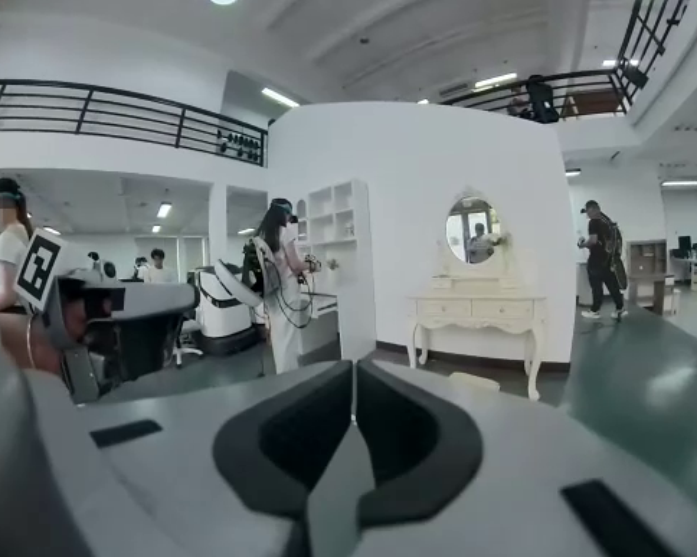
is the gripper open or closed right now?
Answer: The gripper looks closed, with its two jaws meeting at the tips.
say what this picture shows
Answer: A wide-angle gripper view of a large white indoor space with people wearing headsets and backpack gear, a white shelf unit and a cream vanity with an oval mirror.
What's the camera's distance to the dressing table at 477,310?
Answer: 1.38 m
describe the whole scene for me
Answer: It's a big white hall with black-railed upper balconies, ceiling strip lights and a grey-green floor, seen past dark gripper jaws at the bottom. A curved white partition has an ornate cream table and oval mirror in front of it, with a person in a headset and backpack working at a white shelf to the left. Another person in dark clothes with a backpack stands on the right, and more people and equipment are on the left side.
